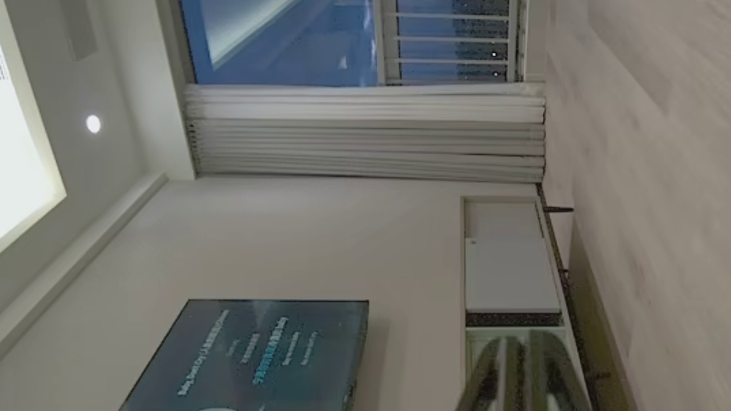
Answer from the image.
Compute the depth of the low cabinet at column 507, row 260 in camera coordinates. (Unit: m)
It's 2.459 meters away.
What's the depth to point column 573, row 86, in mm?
The depth is 3057 millimeters.
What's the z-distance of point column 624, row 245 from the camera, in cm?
Point column 624, row 245 sits about 203.2 centimeters away.
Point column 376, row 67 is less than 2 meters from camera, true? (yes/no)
No
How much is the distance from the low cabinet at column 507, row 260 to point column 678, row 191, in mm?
Estimated: 1022 millimeters.
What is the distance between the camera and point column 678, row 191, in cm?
Looks like 148.8 centimeters.
